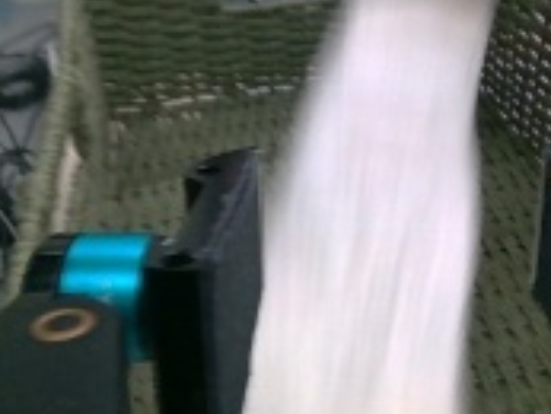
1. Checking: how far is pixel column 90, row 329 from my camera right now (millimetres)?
67 mm
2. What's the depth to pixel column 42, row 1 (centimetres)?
240.1 cm
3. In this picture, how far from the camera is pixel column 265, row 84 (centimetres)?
48.3 cm
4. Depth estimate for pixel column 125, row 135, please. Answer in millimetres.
464 mm
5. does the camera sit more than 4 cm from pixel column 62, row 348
yes
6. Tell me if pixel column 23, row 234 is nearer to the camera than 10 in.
yes
